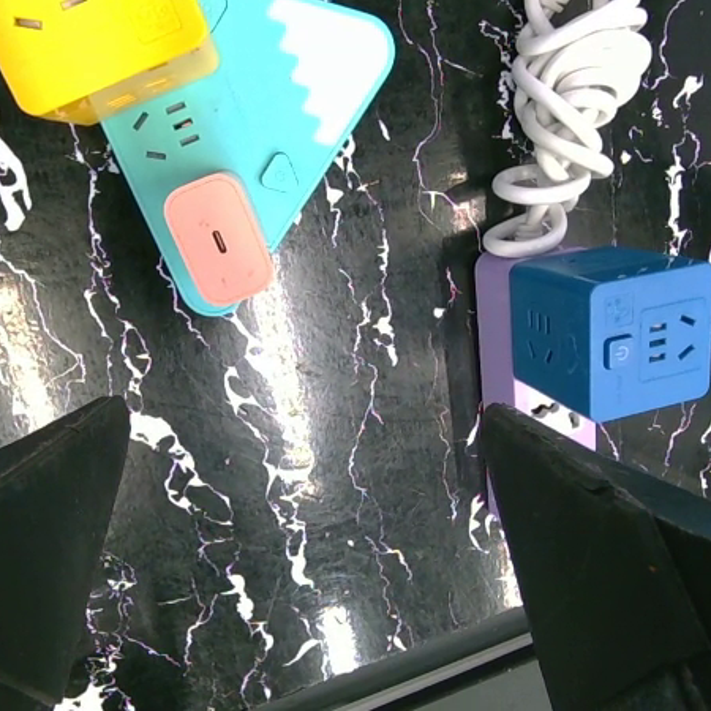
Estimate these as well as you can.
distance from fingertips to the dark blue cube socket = 15.5 cm.
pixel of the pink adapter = (218, 240)
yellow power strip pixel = (82, 22)
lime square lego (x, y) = Not in the image.
